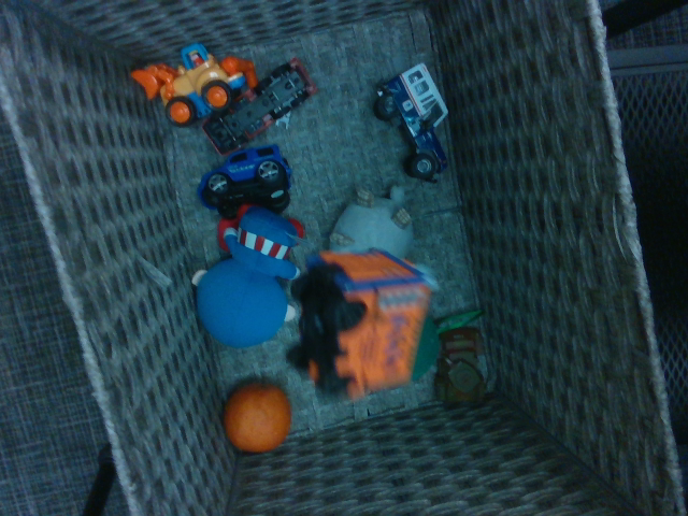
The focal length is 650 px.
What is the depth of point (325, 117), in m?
0.435
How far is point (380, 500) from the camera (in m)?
0.375
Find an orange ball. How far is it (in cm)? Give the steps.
Position in the image: (258, 417)
Endpoints: (257, 382), (257, 453)
Apparent span = 453 - 382 = 71 px
Real span ≈ 4.6 cm
Depth = focal length × real span / apparent span = 650 × 4.6 / 71 = 42.1 cm
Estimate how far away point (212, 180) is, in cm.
41.4
